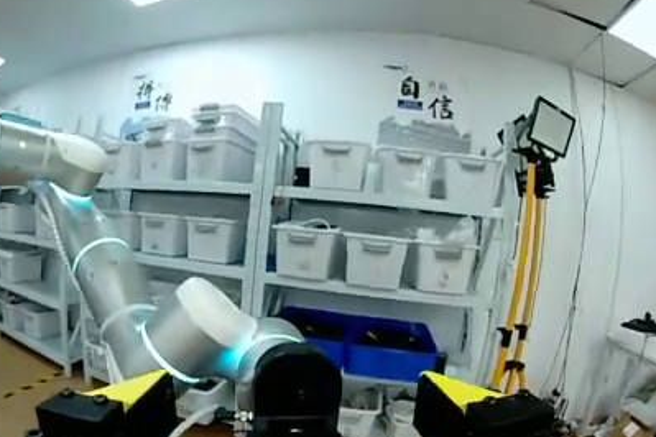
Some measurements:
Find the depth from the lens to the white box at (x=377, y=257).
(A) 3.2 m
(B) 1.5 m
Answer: B
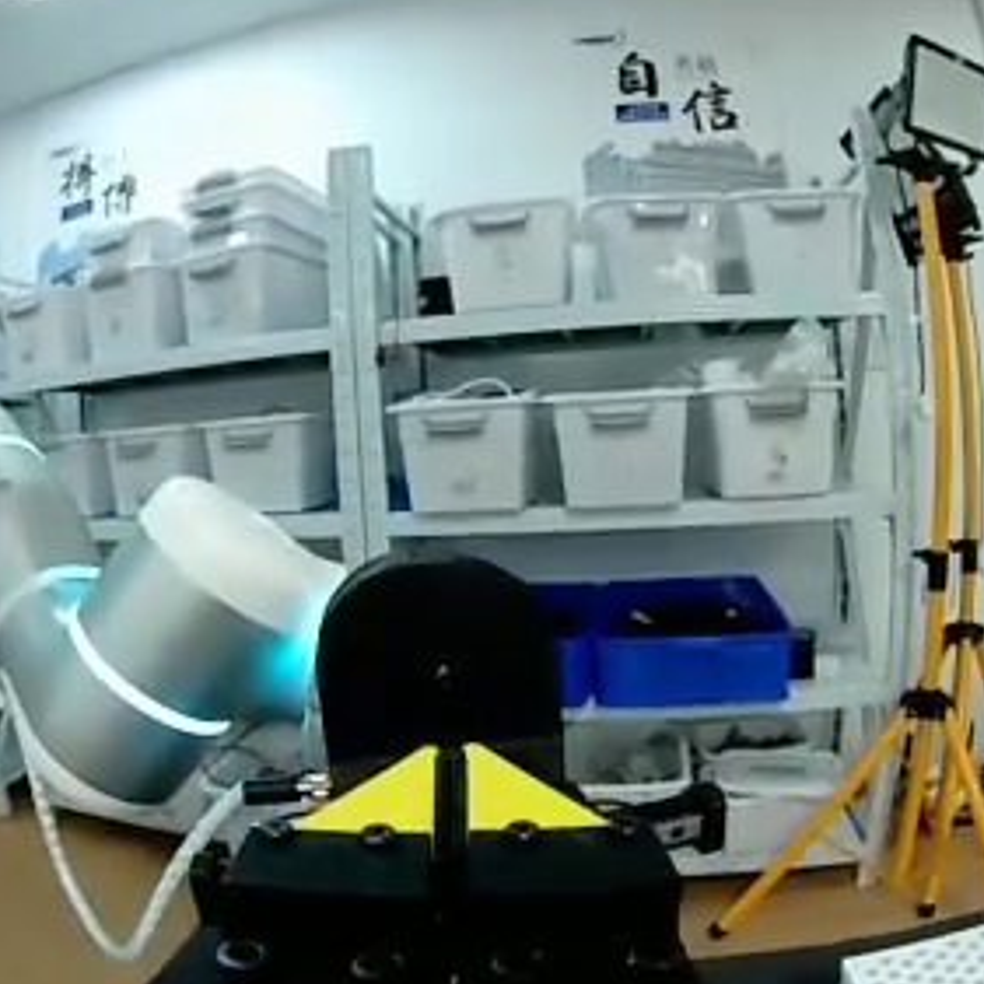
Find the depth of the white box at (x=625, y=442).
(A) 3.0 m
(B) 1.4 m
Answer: B
